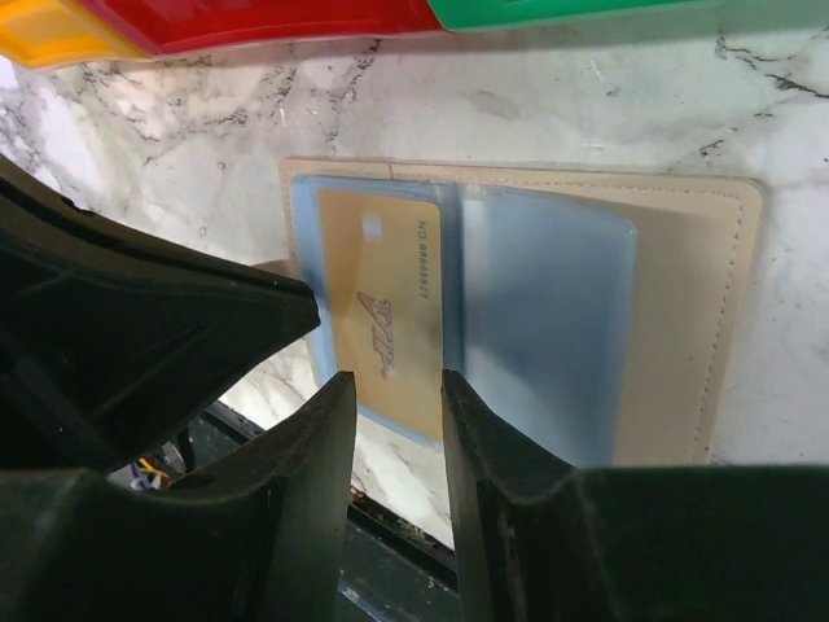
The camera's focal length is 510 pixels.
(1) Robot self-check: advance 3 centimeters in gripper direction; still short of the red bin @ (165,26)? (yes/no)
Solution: yes
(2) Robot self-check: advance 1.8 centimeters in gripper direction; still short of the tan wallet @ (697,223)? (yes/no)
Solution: no
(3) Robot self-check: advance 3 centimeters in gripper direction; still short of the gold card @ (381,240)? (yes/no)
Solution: yes
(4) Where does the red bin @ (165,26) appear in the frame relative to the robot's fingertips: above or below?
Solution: In the frame, the red bin @ (165,26) is above the robot's fingertips.
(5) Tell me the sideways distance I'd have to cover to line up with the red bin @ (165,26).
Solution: From here, 68 millimeters left.
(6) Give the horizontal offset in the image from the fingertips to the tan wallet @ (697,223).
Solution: Roughly 69 millimeters right.
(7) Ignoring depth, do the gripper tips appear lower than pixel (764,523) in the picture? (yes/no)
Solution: No.
